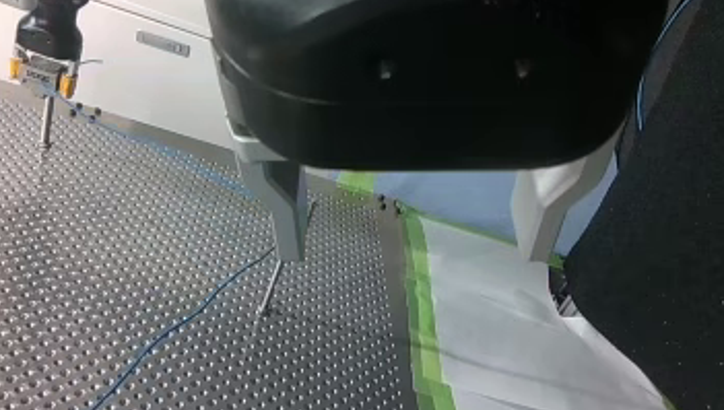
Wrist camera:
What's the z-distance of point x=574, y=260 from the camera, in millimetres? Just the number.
1172
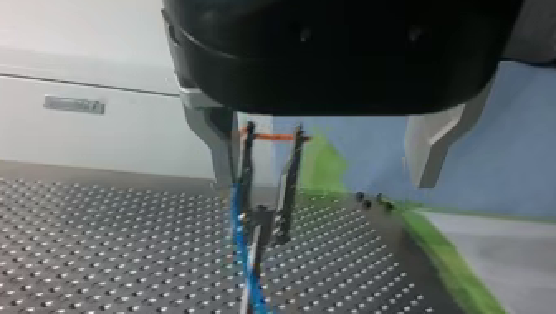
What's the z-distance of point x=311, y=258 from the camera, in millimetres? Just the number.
487
